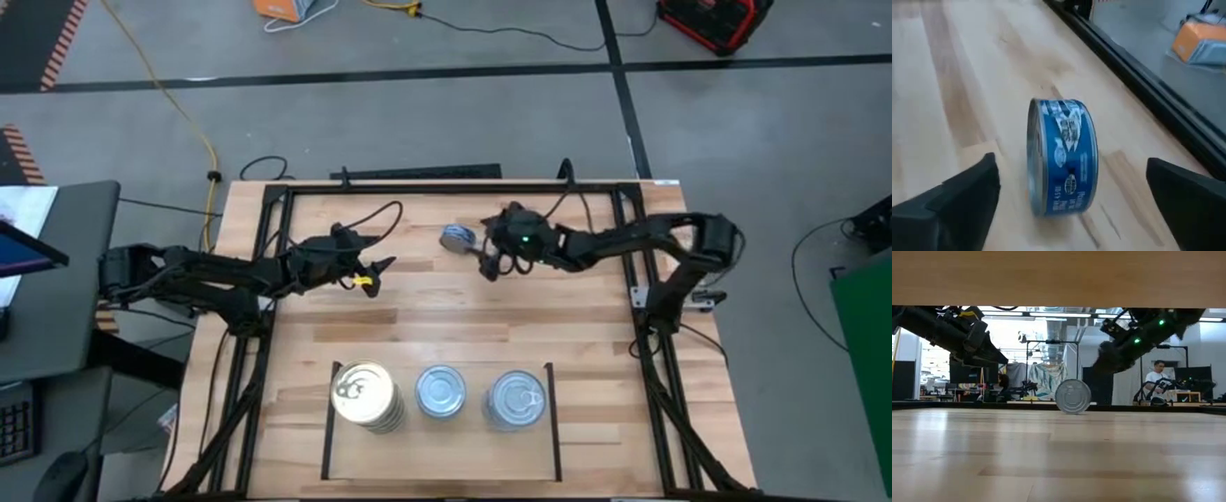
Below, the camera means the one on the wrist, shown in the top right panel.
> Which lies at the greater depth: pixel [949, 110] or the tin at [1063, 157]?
Pixel [949, 110]
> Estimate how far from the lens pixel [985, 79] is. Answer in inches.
11.0 in
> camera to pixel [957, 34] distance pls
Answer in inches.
13.4 in
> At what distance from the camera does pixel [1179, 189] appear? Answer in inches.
3.3 in
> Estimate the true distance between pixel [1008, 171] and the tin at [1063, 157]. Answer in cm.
8.8 cm
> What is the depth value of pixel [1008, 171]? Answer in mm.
201 mm
